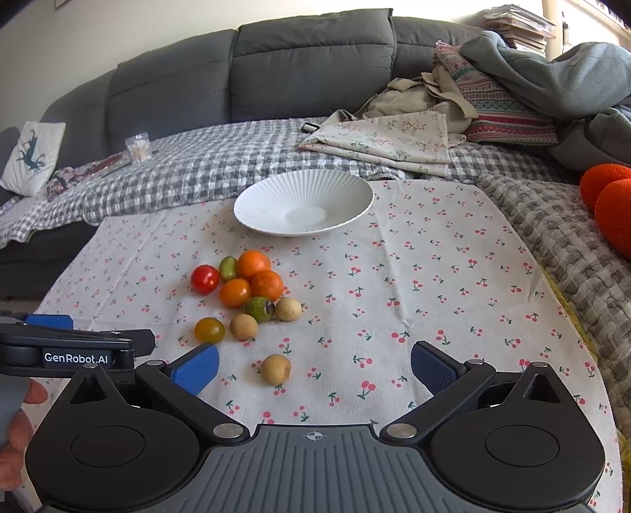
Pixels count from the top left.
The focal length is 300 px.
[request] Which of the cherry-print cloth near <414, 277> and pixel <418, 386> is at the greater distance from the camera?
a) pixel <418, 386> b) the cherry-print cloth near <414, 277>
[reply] b
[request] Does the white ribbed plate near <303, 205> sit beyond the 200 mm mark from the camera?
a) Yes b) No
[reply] a
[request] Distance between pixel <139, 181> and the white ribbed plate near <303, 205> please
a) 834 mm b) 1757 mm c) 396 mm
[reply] c
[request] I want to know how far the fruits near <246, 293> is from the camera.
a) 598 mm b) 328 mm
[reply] b
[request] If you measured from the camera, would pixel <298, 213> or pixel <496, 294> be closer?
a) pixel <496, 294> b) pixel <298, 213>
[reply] a
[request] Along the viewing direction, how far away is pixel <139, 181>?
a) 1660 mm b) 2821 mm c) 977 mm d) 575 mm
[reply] d
